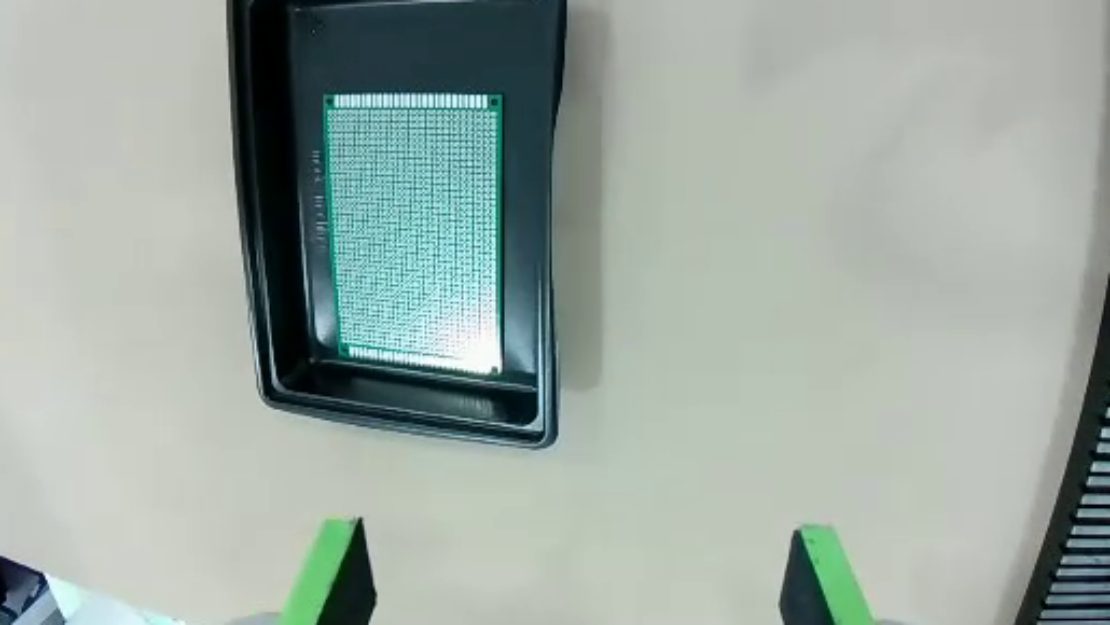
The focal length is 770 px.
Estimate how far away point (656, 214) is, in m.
0.294
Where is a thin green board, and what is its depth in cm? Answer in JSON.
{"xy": [410, 156], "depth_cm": 30.8}
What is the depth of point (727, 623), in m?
0.356
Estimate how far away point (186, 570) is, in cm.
44.5
